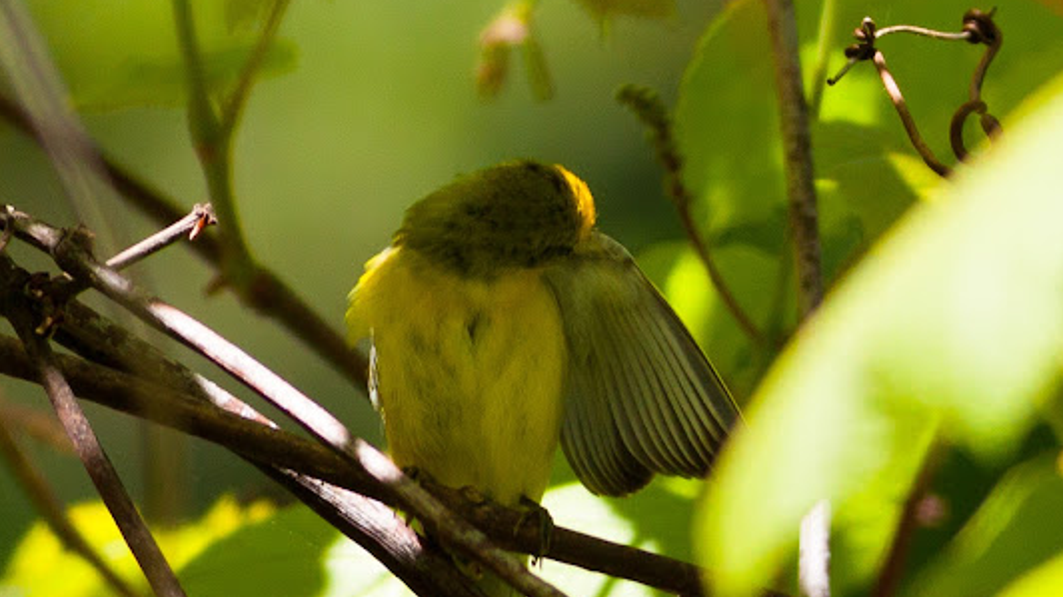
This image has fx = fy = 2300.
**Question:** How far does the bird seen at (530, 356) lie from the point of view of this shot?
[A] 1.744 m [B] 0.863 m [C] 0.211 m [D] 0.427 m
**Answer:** D

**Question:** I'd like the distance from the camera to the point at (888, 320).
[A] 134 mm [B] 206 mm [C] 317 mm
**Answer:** B

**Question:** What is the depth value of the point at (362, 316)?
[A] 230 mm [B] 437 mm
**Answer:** B

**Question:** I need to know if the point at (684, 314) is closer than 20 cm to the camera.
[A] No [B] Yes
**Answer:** A

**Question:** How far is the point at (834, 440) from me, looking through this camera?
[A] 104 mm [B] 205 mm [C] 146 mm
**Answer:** B

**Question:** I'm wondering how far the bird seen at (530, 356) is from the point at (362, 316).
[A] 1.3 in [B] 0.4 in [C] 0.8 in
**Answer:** A

